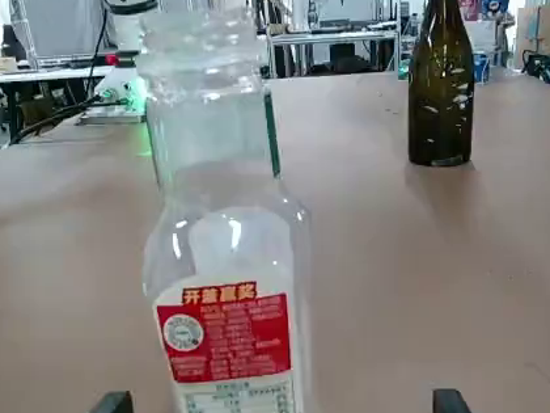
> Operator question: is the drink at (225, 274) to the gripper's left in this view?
yes
